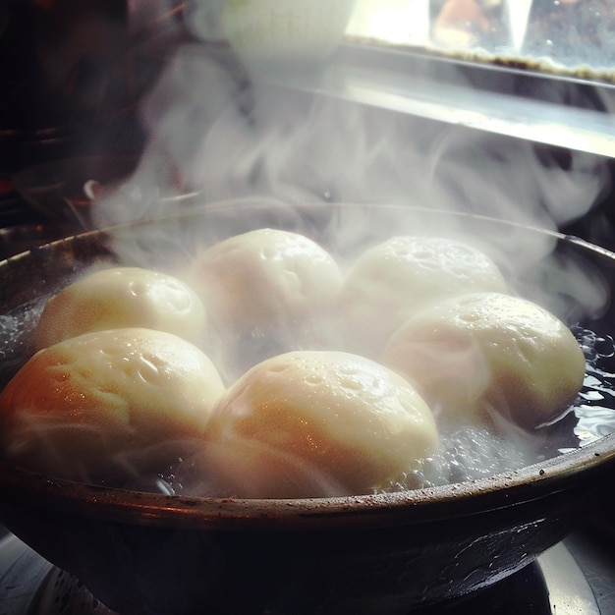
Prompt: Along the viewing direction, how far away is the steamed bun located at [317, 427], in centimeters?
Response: It's about 34.7 centimeters away.

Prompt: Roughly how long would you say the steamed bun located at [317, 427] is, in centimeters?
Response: close to 8.2 centimeters

